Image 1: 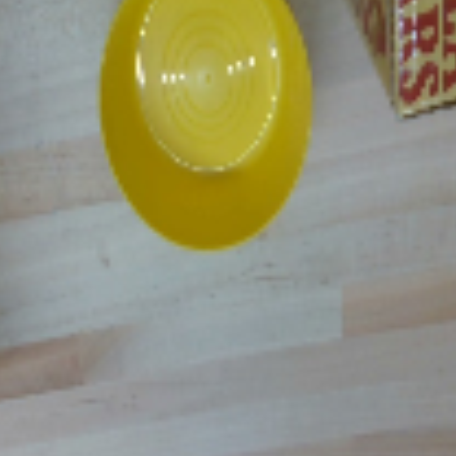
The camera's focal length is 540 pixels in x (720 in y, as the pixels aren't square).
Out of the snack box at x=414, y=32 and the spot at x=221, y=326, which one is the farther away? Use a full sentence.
Between the snack box at x=414, y=32 and the spot at x=221, y=326, the greater distance from the camera belongs to the spot at x=221, y=326.
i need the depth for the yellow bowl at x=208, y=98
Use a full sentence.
Along the camera's viewing axis, the yellow bowl at x=208, y=98 is 12.5 in out.
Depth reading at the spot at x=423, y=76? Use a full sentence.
Looking through the camera, the spot at x=423, y=76 is about 8.1 in away.
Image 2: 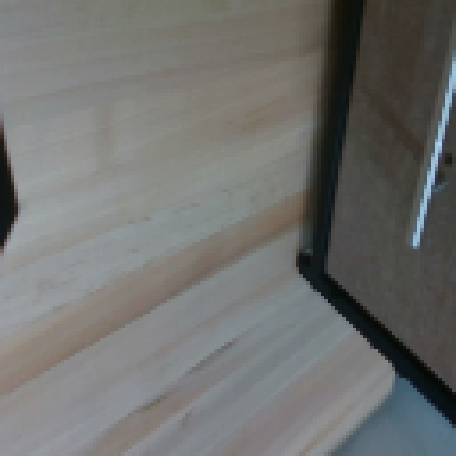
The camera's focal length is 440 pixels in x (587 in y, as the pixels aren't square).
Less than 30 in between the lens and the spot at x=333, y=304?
yes
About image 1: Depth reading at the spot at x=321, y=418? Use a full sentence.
Seen from the camera, the spot at x=321, y=418 lies at a depth of 15.6 in.
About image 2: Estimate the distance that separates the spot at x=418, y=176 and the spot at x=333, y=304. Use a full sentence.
The distance separating the spot at x=418, y=176 and the spot at x=333, y=304 is roughly 5.8 in.
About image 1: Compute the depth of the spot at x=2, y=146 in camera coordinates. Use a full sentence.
From where the picture was taken, the spot at x=2, y=146 is about 12.8 in away.
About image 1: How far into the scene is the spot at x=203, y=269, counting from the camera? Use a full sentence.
The estimated depth of the spot at x=203, y=269 from the camera is 13.9 in.
